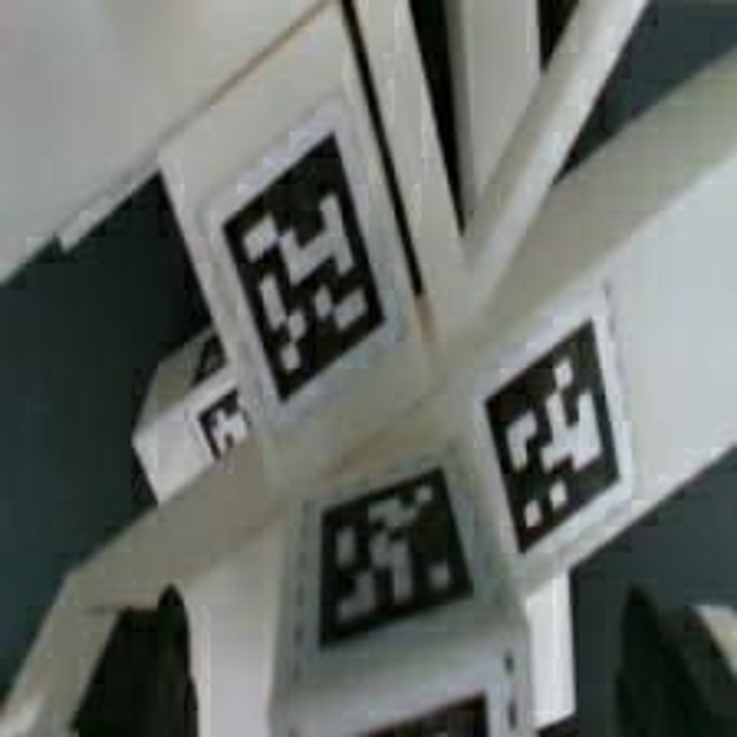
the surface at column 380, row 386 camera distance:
8.9 cm
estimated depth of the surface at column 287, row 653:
6.7 cm
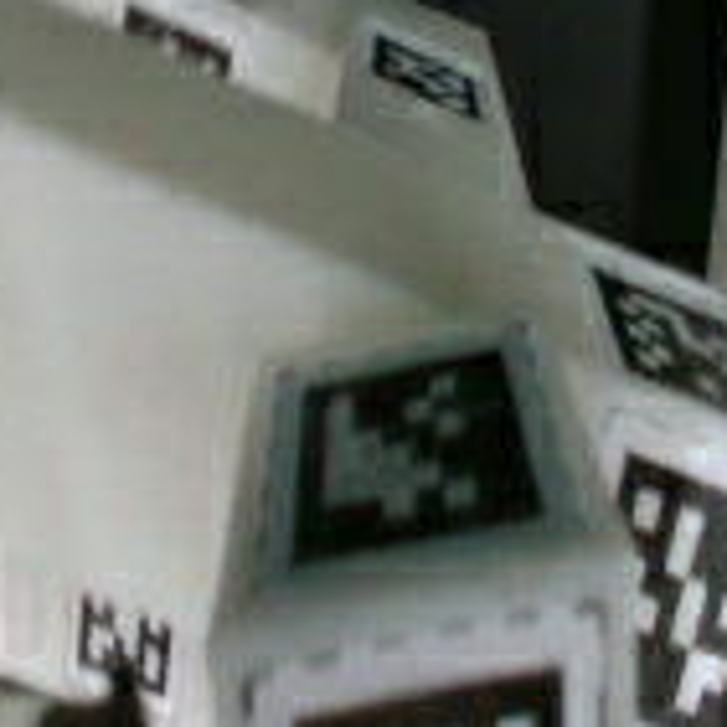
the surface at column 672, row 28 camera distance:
17.3 cm
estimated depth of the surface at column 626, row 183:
18.2 cm
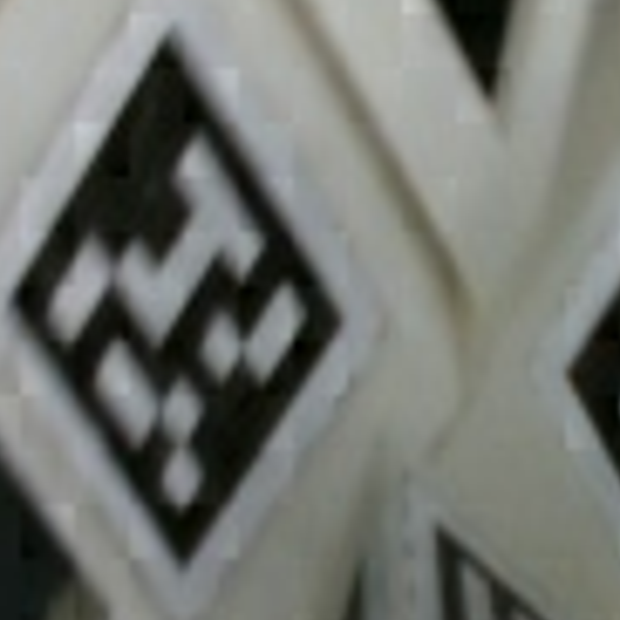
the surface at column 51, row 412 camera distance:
10.1 cm
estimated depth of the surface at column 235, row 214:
9.7 cm
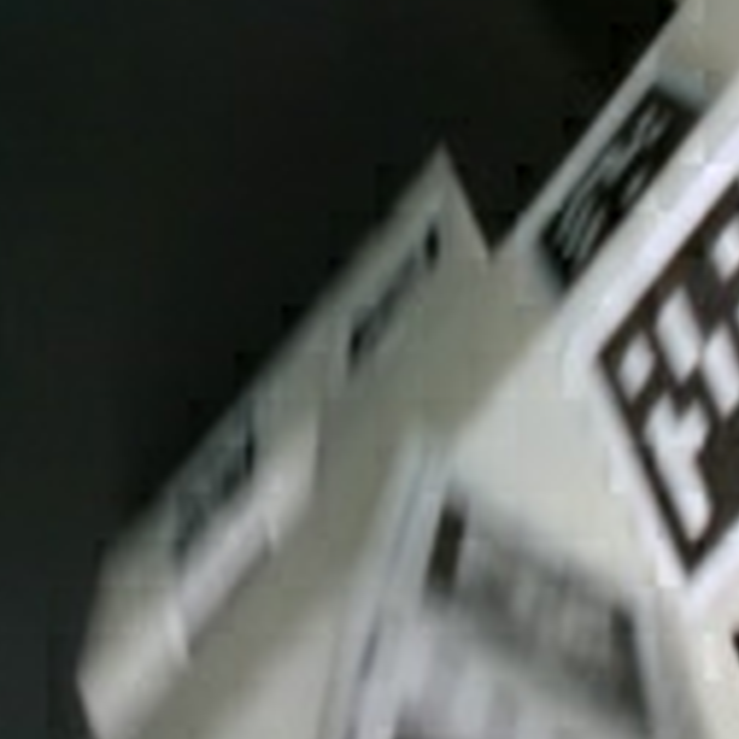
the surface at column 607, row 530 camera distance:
10.8 cm
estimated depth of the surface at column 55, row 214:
19.6 cm
